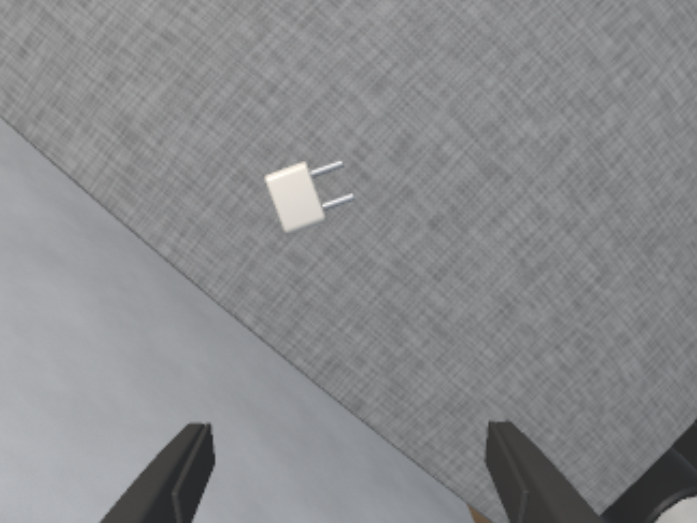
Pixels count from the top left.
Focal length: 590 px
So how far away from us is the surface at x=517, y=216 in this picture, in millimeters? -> about 332 millimeters
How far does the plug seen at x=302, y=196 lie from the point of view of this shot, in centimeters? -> about 31.0 centimeters
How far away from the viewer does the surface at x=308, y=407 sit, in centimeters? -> about 44.7 centimeters
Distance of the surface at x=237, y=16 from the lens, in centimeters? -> about 30.3 centimeters
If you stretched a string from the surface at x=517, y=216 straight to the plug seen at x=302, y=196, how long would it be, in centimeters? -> about 12.4 centimeters
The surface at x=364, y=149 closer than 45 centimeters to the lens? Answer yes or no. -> yes
